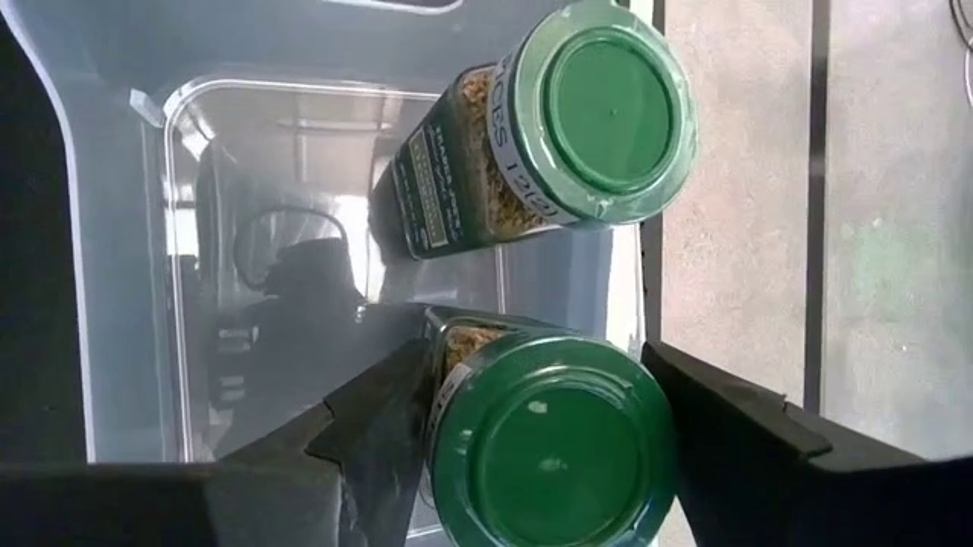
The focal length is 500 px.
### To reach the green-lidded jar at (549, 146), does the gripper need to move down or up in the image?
Up.

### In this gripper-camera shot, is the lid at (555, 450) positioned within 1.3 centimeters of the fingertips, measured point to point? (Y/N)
N.

